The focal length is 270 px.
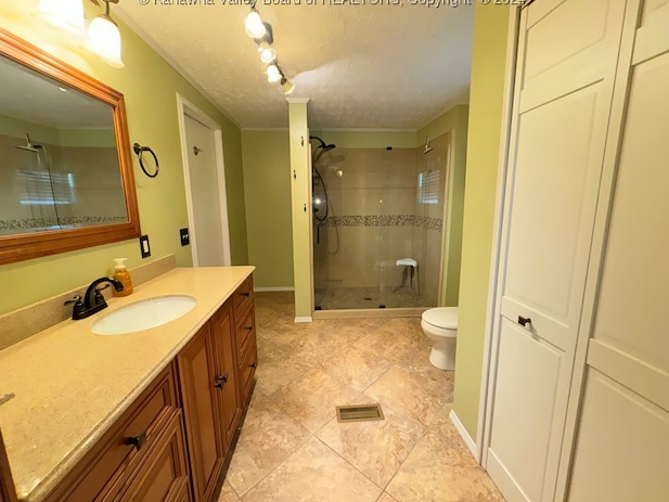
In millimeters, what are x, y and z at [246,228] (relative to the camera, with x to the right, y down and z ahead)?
(-1225, -320, 3714)

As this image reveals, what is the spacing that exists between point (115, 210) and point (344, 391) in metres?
1.74

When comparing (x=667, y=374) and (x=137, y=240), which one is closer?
(x=667, y=374)

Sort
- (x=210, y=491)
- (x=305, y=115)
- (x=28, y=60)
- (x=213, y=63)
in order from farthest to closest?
(x=305, y=115), (x=213, y=63), (x=210, y=491), (x=28, y=60)

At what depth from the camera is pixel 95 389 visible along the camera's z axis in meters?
0.66

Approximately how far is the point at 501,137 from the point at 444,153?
6.37 ft

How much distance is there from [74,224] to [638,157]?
6.33ft

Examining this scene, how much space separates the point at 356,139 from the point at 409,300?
2.19 meters

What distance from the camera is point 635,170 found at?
27.5 inches

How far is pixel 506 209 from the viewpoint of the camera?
1.11 meters

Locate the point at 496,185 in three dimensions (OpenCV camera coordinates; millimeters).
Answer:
(690, -280, 1157)

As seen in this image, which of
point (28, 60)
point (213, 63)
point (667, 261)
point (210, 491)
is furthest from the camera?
point (213, 63)

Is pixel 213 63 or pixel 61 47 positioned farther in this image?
pixel 213 63

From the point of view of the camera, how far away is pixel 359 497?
4.01 feet

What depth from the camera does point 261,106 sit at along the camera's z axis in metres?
2.67

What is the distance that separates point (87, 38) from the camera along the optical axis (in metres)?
1.04

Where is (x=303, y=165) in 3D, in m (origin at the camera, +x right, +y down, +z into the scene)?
(-0.31, -0.84, 2.62)

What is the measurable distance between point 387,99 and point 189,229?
81.6 inches

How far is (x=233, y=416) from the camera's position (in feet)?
4.70

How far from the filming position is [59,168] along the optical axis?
41.7 inches

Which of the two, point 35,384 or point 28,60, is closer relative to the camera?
point 35,384

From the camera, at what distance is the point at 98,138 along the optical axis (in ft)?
4.09

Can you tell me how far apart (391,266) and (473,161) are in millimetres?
2630
